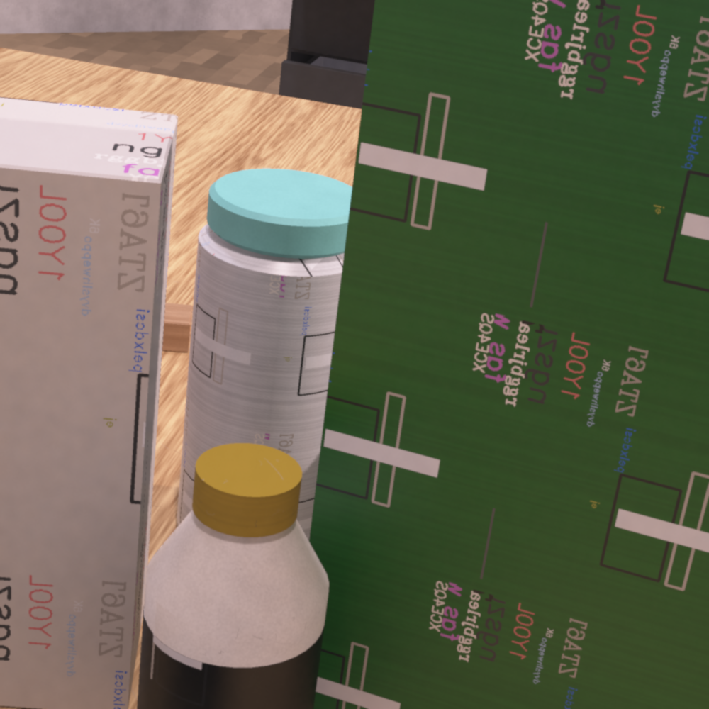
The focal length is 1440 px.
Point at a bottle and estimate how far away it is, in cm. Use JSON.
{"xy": [235, 592], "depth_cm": 39.7}
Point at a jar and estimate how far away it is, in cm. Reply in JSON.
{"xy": [264, 320], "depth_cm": 51.9}
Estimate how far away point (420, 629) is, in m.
0.448
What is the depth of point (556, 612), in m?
0.429
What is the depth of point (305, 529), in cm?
56.4
